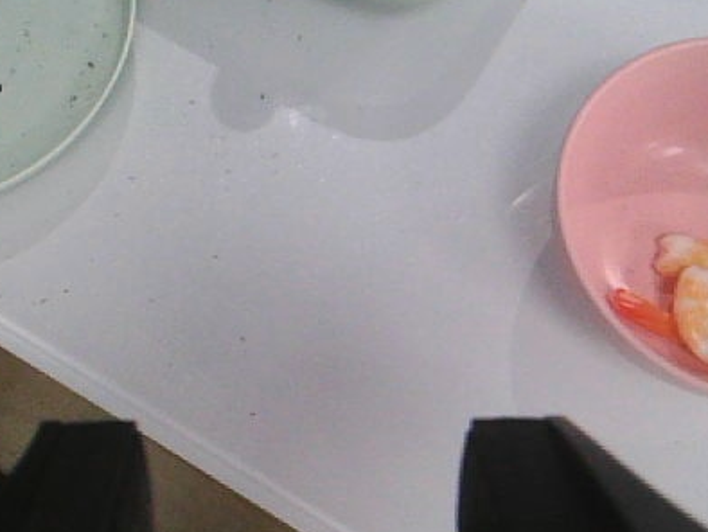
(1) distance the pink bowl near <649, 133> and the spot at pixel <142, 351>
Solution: 21.6 centimeters
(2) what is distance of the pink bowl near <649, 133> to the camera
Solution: 35.7 centimeters
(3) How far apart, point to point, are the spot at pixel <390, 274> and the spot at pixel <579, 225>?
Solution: 7.6 centimeters
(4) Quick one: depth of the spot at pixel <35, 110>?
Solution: 36.0 centimeters
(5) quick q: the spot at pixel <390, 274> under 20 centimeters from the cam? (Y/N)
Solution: N
